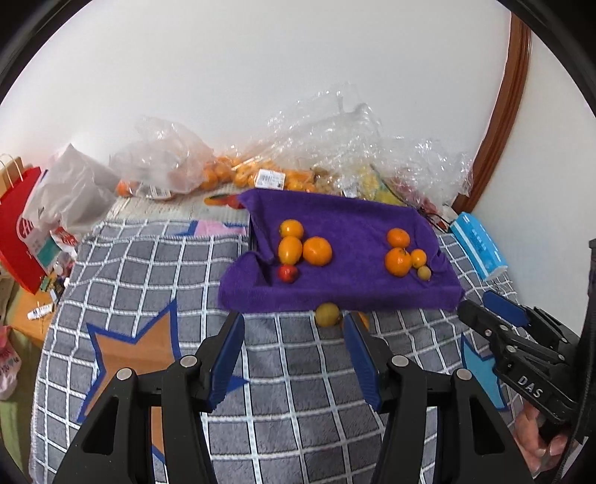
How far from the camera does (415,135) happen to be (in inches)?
18.38

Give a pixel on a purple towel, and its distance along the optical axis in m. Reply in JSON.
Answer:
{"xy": [335, 293], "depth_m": 0.253}

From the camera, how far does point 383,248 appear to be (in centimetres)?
37.1

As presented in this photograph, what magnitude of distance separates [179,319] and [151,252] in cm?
11.6

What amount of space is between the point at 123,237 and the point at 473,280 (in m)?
0.627

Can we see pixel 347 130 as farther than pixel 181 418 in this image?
Yes

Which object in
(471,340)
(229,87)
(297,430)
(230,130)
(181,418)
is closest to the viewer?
(181,418)

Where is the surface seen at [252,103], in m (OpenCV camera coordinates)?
(-0.084, -0.316, 0.384)

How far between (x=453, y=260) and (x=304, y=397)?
39.7 centimetres

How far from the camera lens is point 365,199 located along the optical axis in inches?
16.84

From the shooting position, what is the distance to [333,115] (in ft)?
1.202

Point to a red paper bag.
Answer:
(19, 230)

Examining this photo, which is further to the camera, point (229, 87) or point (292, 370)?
point (229, 87)

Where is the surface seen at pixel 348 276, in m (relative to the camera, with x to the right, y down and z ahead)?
(0.076, 0.024, 0.314)

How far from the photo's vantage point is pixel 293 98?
0.387 meters

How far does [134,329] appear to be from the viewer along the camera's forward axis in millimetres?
203

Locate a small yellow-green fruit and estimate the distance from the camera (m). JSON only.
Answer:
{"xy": [424, 272], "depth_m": 0.323}

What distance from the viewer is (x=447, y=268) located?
32.9cm

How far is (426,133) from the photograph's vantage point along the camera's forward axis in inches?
18.22

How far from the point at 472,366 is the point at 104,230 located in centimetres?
60.7

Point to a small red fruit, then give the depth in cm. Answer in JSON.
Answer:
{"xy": [288, 274], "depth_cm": 27.5}
